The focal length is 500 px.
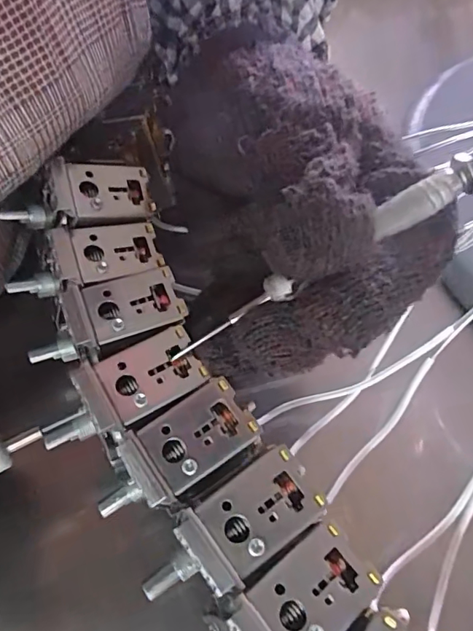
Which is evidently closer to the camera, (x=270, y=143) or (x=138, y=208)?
(x=270, y=143)

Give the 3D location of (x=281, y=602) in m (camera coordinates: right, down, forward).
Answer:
(0.011, 0.071, 0.121)

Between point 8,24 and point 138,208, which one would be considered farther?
point 138,208

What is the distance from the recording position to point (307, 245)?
0.417ft

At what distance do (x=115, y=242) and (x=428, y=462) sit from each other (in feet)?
0.62

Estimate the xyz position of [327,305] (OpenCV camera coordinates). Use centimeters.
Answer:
(2.2, -0.2, 12.8)

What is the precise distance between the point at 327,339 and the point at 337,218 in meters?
0.03

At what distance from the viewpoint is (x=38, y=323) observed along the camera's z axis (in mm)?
249

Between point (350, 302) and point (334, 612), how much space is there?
0.08m

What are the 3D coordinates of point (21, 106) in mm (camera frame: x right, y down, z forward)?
(-65, -62, 149)

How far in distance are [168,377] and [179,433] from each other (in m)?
0.02

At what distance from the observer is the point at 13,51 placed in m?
0.14

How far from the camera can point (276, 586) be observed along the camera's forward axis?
4.82 inches

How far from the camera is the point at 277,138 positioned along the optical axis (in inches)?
5.80

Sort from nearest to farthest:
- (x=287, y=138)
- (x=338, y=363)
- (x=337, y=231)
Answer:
(x=337, y=231) < (x=287, y=138) < (x=338, y=363)

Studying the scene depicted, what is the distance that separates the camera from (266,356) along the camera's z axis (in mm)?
139

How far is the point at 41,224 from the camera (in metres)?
0.18

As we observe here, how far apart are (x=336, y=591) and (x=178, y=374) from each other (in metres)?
0.07

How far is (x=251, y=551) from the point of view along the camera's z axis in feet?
0.42

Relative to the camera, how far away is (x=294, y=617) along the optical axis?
120 millimetres

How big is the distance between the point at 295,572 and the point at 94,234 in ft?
0.41

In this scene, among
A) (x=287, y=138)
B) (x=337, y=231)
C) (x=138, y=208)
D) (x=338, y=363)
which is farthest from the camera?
(x=338, y=363)

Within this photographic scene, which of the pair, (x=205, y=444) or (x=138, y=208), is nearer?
(x=205, y=444)
